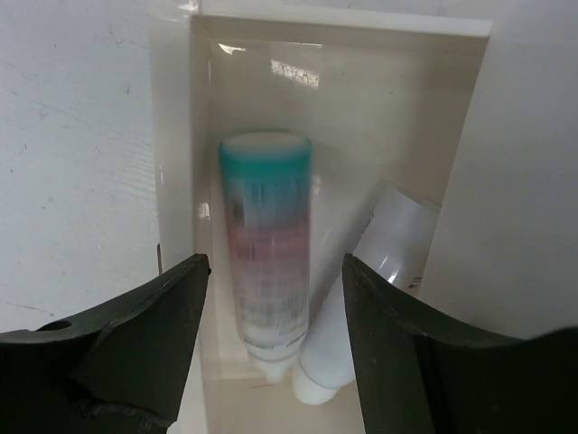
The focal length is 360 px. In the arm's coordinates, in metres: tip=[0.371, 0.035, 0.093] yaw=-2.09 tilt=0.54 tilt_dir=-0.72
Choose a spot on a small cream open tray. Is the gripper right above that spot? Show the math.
Small cream open tray: at (343, 81)
Spot straight below the gripper: (271, 241)
Gap right in the picture ≈ 0.045 m
Gap up in the picture ≈ 0.073 m
Picture right, in the arm's axes = (cos(yaw), sin(yaw)) = (cos(-2.09), sin(-2.09)) = (-0.496, -0.868)
Picture up, in the arm's axes = (-sin(yaw), cos(yaw)) = (0.868, -0.496)
Move = gap right × picture right + gap up × picture up = 0.045 × (-0.496, -0.868) + 0.073 × (0.868, -0.496) = (0.041, -0.075) m
New position = tip + move = (0.371, 0.035) + (0.041, -0.075) = (0.412, -0.040) m
Distance to move = √(0.041² + (-0.075)²) = 0.085 m
Lined up (within 0.02 m)? 0.085 ≥ 0.02, so no
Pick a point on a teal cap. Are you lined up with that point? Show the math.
Teal cap: at (265, 165)
Spot straight below the gripper: (271, 241)
Gap right in the picture ≈ -0.003 m
Gap up in the picture ≈ 0.037 m
Picture right, in the arm's axes = (cos(yaw), sin(yaw)) = (cos(-2.09), sin(-2.09)) = (-0.496, -0.868)
Picture up, in the arm's axes = (-sin(yaw), cos(yaw)) = (0.868, -0.496)
Move = gap right × picture right + gap up × picture up = -0.003 × (-0.496, -0.868) + 0.037 × (0.868, -0.496) = (0.034, -0.016) m
New position = tip + move = (0.371, 0.035) + (0.034, -0.016) = (0.405, 0.019) m
Distance to move = √(0.034² + (-0.016)²) = 0.038 m
Lined up (within 0.02 m)? 0.038 ≥ 0.02, so no
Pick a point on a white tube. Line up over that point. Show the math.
White tube: at (330, 339)
Spot straight below the gripper: (271, 241)
Gap right in the picture ≈ 0.036 m
Gap up in the picture ≈ -0.074 m
Picture right, in the arm's axes = (cos(yaw), sin(yaw)) = (cos(-2.09), sin(-2.09)) = (-0.496, -0.868)
Picture up, in the arm's axes = (-sin(yaw), cos(yaw)) = (0.868, -0.496)
Move = gap right × picture right + gap up × picture up = 0.036 × (-0.496, -0.868) + (-0.074) × (0.868, -0.496) = (-0.082, 0.005) m
New position = tip + move = (0.371, 0.035) + (-0.082, 0.005) = (0.289, 0.040) m
Distance to move = √((-0.082)² + 0.005²) = 0.082 m
Lined up to begin with (within 0.02 m)? 0.082 ≥ 0.02, so no
